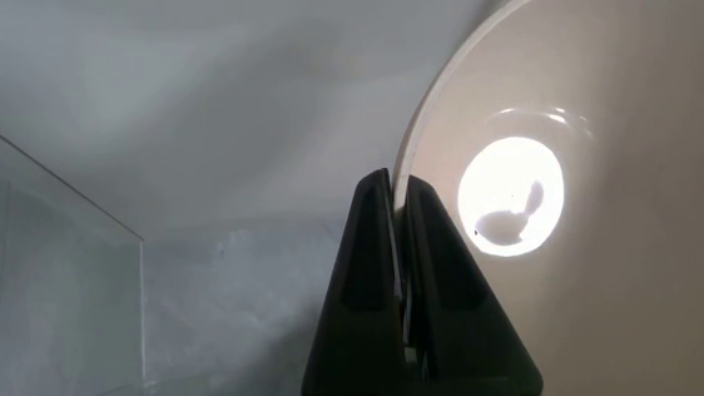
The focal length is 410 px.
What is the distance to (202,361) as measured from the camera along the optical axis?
28.88 inches

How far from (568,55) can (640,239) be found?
0.292 feet

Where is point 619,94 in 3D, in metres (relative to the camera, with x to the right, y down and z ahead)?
(0.112, -0.043, 0.165)

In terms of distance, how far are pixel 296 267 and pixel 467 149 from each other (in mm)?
661

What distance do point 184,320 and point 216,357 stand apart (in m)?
0.089

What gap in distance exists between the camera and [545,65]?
0.530 ft

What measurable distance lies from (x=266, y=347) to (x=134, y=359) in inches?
8.56

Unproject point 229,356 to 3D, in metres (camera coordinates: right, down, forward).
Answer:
(-0.223, 0.291, 0.744)

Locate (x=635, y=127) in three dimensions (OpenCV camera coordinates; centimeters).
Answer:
(12.2, -3.0, 16.9)

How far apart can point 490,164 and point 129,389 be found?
67.8 centimetres

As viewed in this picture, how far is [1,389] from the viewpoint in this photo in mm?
335

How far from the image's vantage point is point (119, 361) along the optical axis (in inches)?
23.59

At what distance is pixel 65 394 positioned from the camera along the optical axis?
1.419 ft

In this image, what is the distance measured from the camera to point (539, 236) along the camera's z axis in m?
0.188

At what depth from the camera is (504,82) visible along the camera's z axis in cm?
16.2

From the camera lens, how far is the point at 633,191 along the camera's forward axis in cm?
17.8

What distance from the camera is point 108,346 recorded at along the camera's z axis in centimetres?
56.4

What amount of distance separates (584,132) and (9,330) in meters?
0.459
